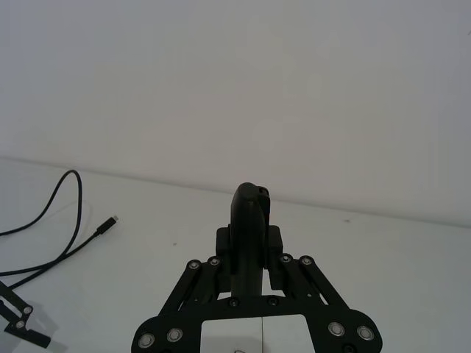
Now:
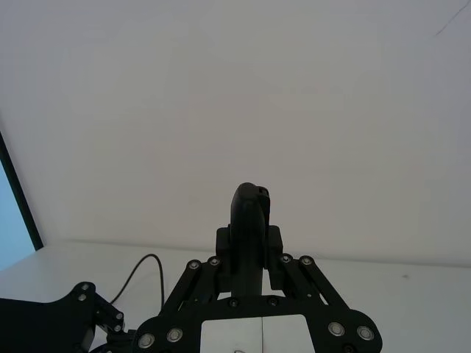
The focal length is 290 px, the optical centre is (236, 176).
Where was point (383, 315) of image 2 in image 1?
[324, 250]
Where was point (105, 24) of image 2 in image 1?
out of view
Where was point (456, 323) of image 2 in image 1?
[385, 261]
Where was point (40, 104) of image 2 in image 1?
out of view
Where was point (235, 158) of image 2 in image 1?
[200, 83]
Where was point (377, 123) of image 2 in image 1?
[350, 64]
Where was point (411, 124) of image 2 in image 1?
[382, 70]
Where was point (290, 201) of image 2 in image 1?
[251, 138]
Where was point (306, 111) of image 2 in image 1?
[282, 40]
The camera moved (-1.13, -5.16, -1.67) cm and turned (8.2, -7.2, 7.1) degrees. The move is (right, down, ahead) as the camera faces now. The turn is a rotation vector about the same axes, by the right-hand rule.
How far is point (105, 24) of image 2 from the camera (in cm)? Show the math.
Match in image 1: out of view, so can't triangulate
Estimated depth ≈ 53.7 cm
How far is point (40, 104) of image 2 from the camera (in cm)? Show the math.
Match in image 1: out of view, so can't triangulate
Estimated depth ≈ 64.7 cm
